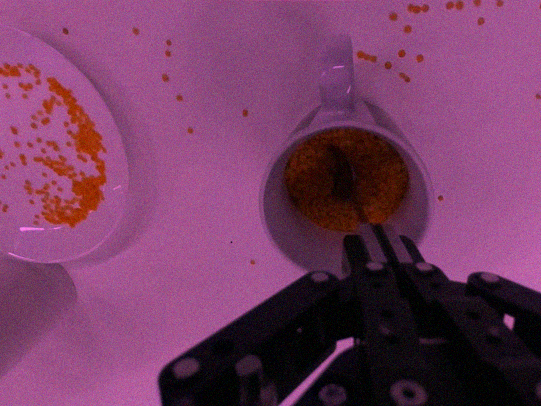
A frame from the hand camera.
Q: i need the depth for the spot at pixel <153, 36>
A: 28.5 cm.
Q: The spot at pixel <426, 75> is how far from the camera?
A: 26.1 cm.
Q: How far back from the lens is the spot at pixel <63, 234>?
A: 36.0 cm.
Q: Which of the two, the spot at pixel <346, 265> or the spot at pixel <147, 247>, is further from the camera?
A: The spot at pixel <147, 247>.
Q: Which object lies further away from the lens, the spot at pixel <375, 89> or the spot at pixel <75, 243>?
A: The spot at pixel <75, 243>.
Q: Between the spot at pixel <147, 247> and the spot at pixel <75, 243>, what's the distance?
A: 5.9 cm.
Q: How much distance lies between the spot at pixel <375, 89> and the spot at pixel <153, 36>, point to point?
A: 15.3 cm.
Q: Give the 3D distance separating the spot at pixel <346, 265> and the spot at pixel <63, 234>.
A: 28.8 cm.
